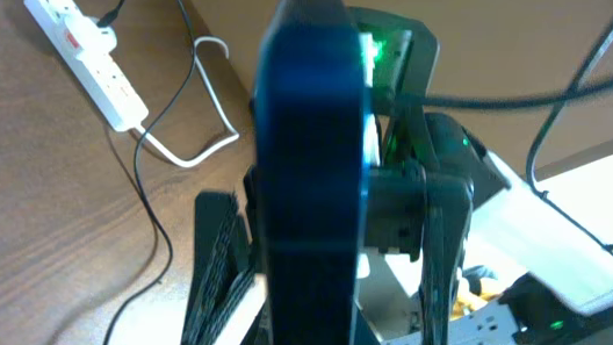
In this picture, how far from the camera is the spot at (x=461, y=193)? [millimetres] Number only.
180

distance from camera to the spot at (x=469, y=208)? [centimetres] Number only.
17.5

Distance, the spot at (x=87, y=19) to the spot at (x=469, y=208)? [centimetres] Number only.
52.7

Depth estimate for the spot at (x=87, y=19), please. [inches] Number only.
19.3

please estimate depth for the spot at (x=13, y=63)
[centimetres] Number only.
44.1

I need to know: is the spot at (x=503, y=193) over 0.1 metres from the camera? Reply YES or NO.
YES

